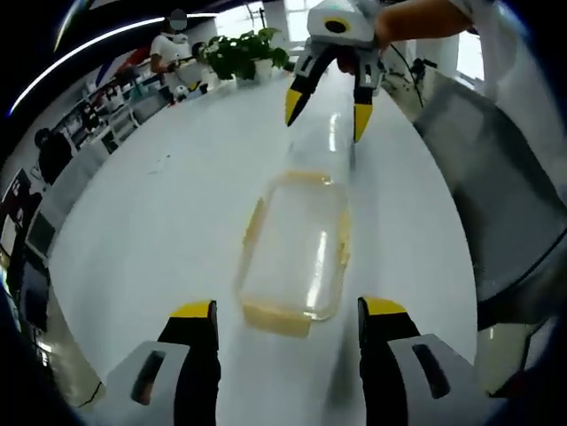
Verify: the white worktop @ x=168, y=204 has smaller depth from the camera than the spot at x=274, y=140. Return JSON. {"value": true}
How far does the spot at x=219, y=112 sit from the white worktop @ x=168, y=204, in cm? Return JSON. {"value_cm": 38.2}
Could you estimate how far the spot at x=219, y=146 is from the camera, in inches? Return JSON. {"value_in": 14.4}
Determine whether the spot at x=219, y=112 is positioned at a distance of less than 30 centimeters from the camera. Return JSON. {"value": false}
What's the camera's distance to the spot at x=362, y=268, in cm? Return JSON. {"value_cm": 18.4}
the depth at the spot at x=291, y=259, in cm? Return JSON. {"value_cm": 20.0}
